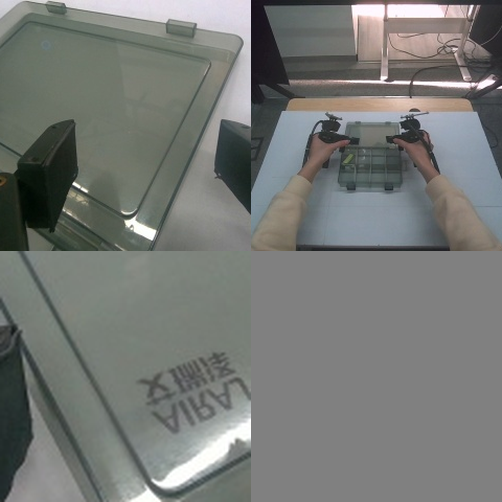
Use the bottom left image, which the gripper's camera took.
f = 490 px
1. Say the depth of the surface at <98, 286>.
5.3 inches
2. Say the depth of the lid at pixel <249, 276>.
5.9 inches
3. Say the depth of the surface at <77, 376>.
4.9 inches
